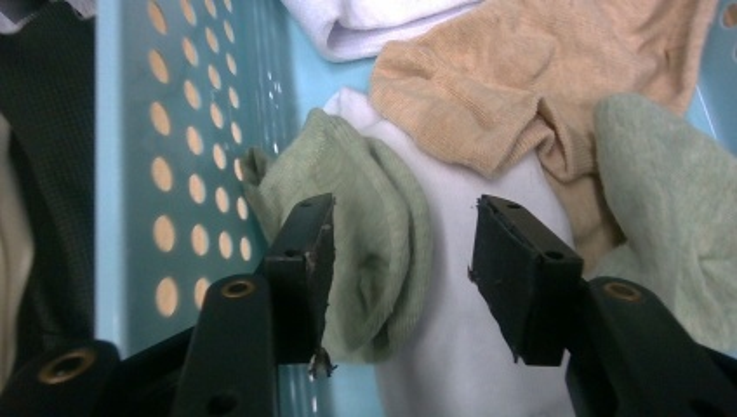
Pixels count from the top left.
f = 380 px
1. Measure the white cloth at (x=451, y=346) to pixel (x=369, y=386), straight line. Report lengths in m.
0.041
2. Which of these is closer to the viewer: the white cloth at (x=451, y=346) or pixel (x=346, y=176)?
pixel (x=346, y=176)
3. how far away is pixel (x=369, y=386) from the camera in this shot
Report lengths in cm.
14.4
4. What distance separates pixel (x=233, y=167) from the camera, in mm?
136
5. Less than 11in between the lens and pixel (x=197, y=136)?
yes
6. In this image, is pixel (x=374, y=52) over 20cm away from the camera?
no
